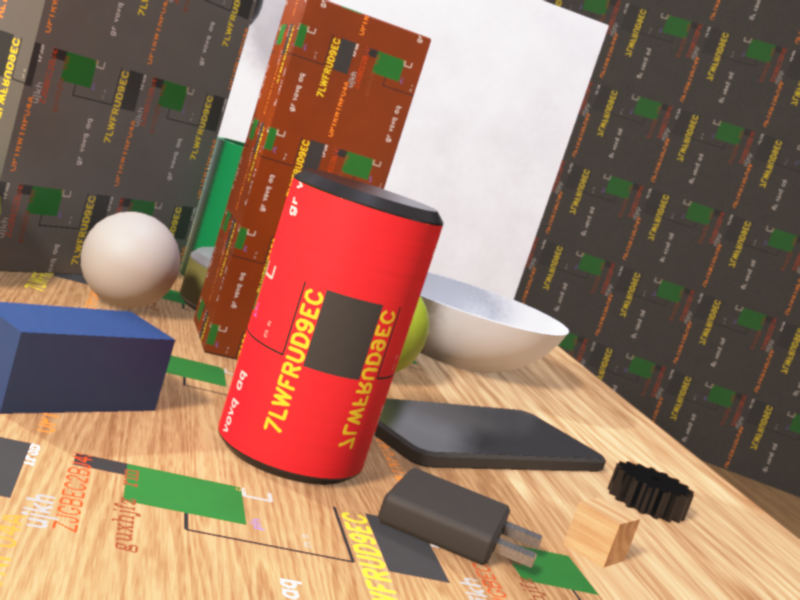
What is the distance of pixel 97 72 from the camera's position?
1.887ft

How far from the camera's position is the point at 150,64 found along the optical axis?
0.608m

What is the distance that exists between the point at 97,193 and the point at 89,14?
4.37 inches

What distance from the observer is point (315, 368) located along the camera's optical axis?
387 millimetres

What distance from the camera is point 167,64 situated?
62.0cm

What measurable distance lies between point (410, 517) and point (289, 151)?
22.8cm

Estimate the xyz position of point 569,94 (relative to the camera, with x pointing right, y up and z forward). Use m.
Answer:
(0.191, 0.232, 1.093)

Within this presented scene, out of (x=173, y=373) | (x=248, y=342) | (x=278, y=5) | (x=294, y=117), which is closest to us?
(x=248, y=342)

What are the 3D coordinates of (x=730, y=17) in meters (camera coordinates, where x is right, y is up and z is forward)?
(1.160, 0.992, 3.405)

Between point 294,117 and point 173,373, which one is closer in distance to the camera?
point 173,373

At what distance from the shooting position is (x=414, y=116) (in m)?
1.067

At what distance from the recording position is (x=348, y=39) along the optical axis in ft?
1.697

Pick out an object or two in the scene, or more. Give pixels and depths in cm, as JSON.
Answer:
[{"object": "ball", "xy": [130, 259], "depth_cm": 54.7}, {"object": "plug", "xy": [455, 519], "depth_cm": 37.9}]

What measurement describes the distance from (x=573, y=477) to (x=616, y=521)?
118 millimetres

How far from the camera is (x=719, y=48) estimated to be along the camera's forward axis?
11.229 feet

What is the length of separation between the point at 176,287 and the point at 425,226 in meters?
0.329

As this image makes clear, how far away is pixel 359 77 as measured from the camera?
1.720 feet

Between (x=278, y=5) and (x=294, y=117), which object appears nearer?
(x=294, y=117)
